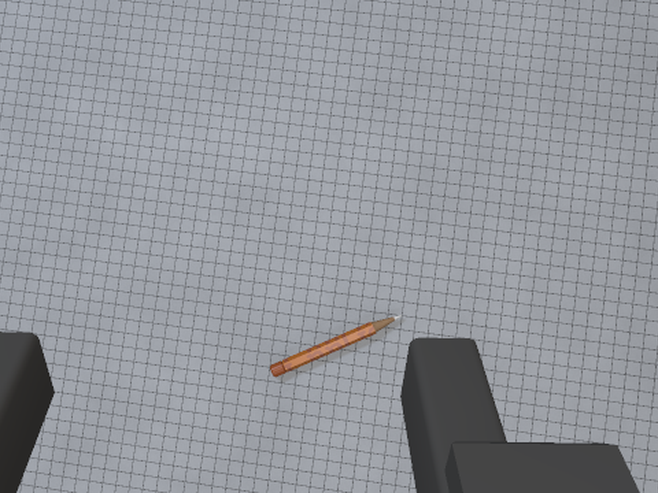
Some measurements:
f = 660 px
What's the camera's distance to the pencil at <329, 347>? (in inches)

16.0 inches.

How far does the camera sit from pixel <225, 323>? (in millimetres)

415 millimetres.

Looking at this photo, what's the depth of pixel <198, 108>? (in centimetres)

42.4 centimetres.

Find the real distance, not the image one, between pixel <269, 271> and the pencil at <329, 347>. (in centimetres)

6.1 centimetres.

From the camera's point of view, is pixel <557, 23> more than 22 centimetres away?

Yes.

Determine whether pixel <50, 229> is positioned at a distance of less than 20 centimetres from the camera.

No.

